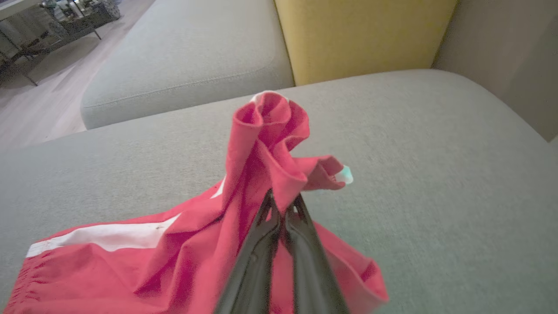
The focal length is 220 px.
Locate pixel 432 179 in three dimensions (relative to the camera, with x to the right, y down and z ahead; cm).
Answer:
(17.1, 2.6, 24.1)

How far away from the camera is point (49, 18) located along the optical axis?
2.000m

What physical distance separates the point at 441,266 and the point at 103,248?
12.05 inches

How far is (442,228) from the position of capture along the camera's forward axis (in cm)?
20.8

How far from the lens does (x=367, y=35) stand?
15.85 inches

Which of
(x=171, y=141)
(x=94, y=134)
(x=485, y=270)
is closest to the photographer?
(x=485, y=270)

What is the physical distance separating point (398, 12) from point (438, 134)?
0.789ft

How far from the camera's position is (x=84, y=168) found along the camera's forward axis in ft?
1.037

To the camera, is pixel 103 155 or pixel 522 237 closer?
pixel 522 237

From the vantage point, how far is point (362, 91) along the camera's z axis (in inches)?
14.25

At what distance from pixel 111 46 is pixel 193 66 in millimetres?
1916

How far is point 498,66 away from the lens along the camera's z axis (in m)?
0.317

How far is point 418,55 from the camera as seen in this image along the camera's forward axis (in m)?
0.445

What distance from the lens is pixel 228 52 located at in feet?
1.864

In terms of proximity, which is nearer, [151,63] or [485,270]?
[485,270]

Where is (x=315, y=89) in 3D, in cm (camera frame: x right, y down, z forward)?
(6.3, -11.7, 38.0)

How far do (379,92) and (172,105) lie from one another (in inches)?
18.66

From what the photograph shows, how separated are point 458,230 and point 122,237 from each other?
0.317 meters

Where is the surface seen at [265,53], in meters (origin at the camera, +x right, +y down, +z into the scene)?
(-0.036, -0.272, 0.571)

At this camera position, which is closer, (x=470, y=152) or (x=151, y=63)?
(x=470, y=152)

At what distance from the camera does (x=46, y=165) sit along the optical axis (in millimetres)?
339

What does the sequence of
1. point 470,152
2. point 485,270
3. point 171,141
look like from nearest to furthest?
point 485,270, point 470,152, point 171,141

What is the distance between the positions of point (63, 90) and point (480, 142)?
2.126 meters
